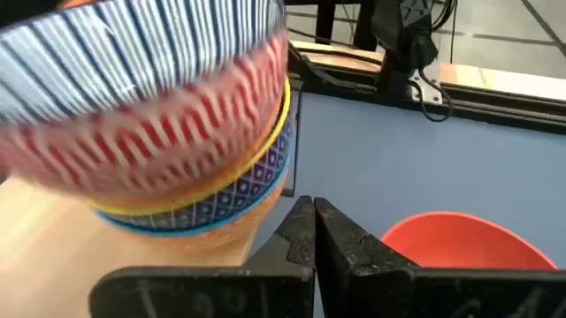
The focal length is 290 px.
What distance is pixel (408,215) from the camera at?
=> Its depth is about 0.371 m.
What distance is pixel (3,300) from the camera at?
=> Its depth is about 0.155 m.
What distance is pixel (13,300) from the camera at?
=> Its depth is about 0.155 m.
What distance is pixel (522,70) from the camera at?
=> Its depth is about 2.081 m.
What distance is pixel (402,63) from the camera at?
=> Its depth is about 0.462 m.
